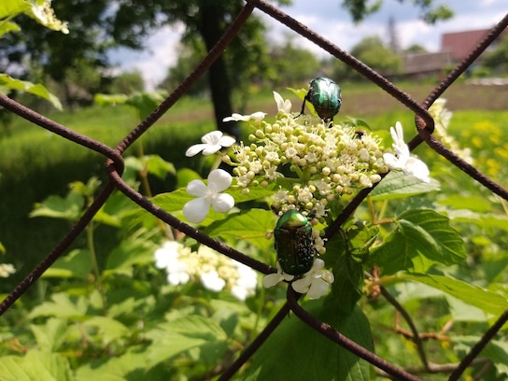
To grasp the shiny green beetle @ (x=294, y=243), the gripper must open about 1.1 centimetres.
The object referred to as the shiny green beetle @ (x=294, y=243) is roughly 1.9 centimetres long.
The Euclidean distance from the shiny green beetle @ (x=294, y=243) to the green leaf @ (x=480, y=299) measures 7.8 centimetres.
